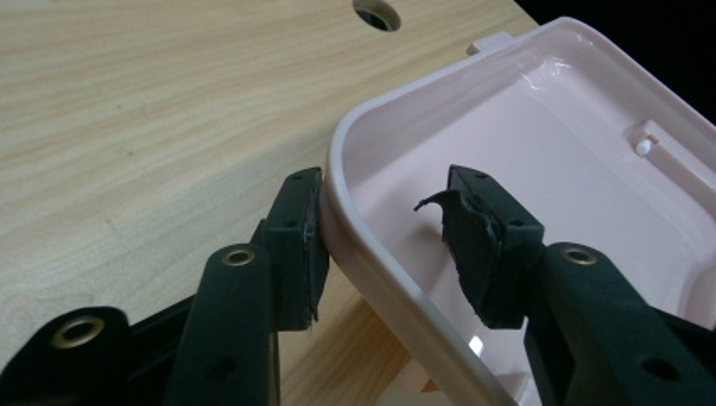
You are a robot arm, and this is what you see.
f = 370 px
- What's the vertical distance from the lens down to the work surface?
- approx. 18.0 centimeters
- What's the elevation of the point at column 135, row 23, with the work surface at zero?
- approx. 0.0 centimeters
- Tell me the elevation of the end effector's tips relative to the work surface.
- approx. 9.1 centimeters
